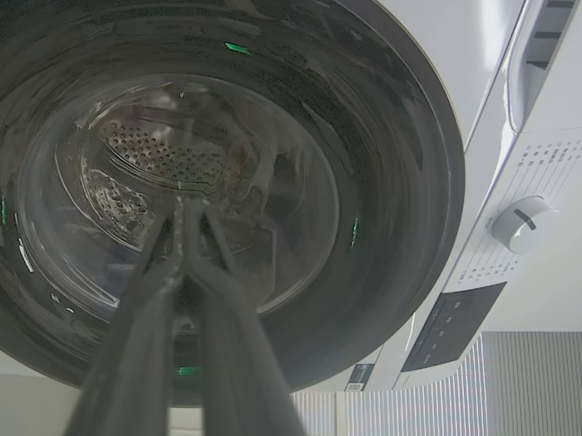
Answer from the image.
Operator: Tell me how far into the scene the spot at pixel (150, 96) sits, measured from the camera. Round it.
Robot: Depth: 32 cm.
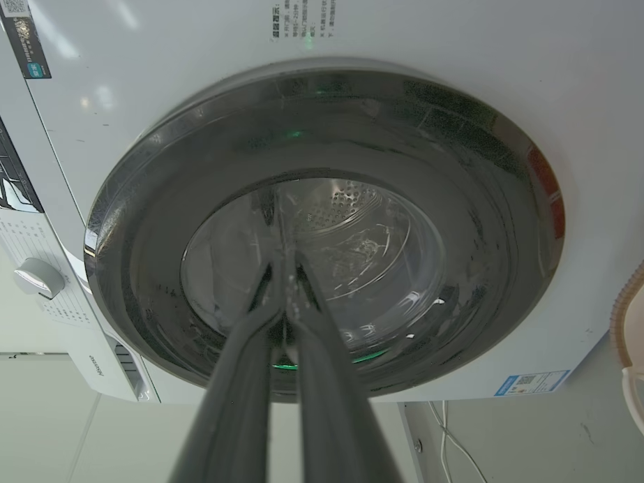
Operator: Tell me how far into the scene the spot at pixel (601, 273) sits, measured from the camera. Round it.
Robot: Depth: 48 cm.
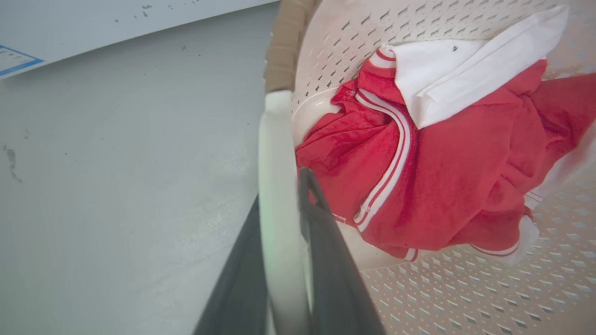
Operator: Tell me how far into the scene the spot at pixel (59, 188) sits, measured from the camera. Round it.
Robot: Depth: 25 cm.
